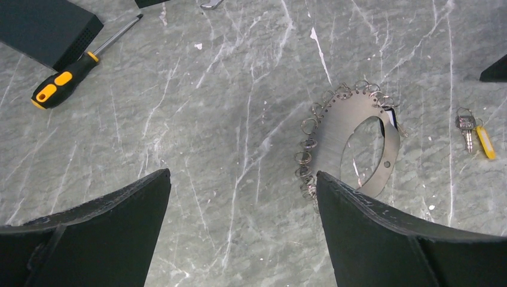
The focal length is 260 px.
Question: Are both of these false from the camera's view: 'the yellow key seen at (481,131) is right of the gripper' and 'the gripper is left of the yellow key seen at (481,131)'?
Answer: No

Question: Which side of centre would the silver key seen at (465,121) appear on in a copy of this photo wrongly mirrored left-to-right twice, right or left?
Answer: Right

